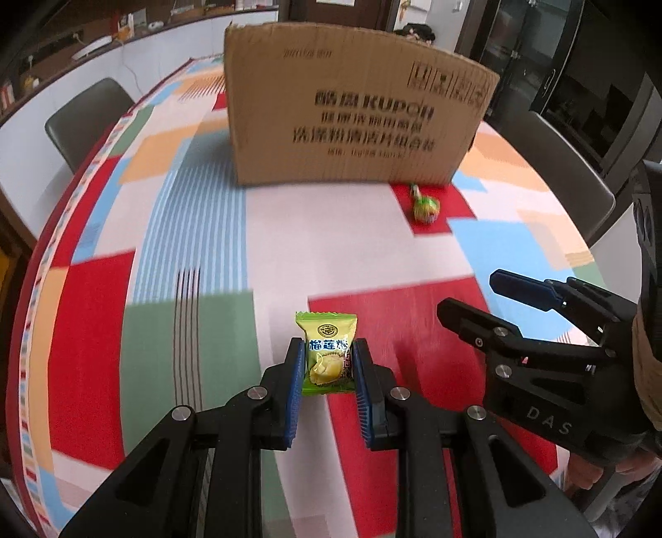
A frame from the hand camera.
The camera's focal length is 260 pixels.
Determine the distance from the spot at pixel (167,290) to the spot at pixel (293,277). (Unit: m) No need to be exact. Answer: roughly 0.10 metres
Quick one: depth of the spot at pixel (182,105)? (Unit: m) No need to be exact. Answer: roughly 0.34 metres
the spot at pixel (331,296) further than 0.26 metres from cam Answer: no
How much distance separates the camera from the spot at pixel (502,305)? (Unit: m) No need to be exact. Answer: roughly 0.19 metres
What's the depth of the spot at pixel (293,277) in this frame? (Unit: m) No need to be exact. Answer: roughly 0.18 metres
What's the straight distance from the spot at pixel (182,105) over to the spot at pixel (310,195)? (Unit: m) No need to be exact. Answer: roughly 0.38 metres
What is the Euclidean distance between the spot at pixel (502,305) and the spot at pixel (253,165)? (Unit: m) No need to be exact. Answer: roughly 0.25 metres
